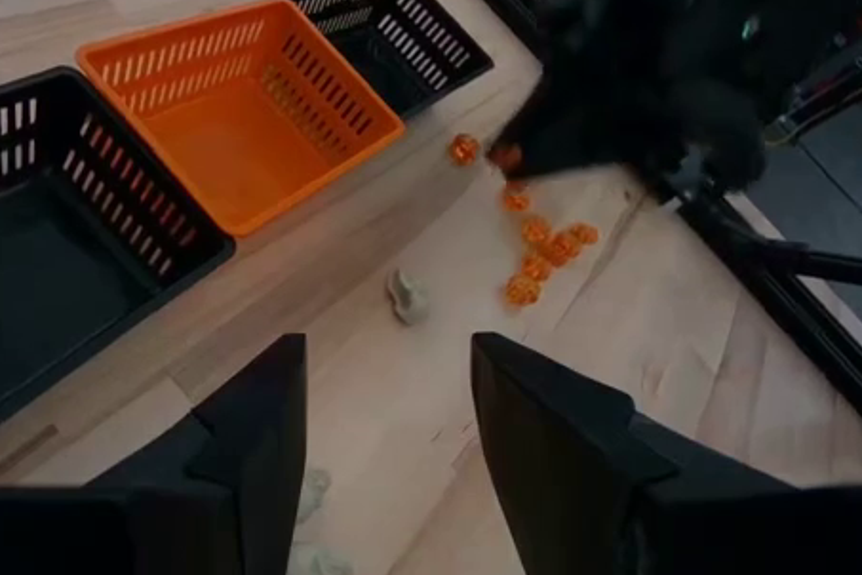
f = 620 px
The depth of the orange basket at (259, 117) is 394 mm.
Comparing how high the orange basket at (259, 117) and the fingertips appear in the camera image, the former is higher.
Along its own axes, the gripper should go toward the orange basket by 65 mm to the left and 3 mm up.
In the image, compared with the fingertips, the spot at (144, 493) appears lower.
